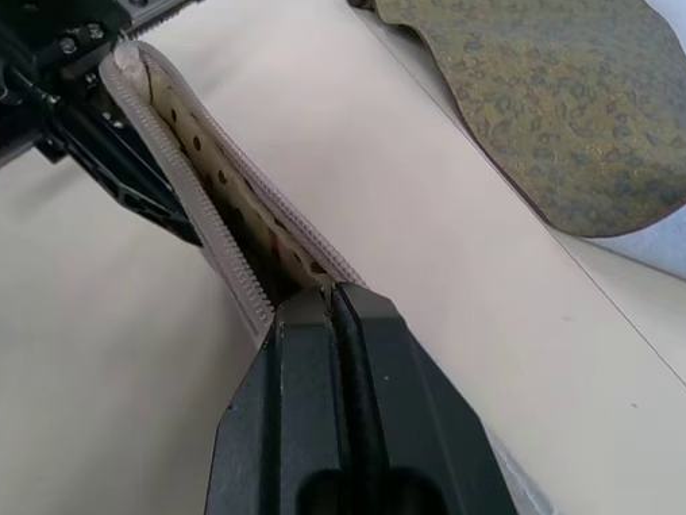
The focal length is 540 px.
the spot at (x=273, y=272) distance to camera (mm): 112
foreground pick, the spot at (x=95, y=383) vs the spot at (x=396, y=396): spot at (x=396, y=396)
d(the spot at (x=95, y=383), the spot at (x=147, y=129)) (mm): 103
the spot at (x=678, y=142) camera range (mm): 397
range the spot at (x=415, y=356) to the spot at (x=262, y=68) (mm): 285
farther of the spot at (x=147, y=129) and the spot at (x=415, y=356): spot at (x=147, y=129)
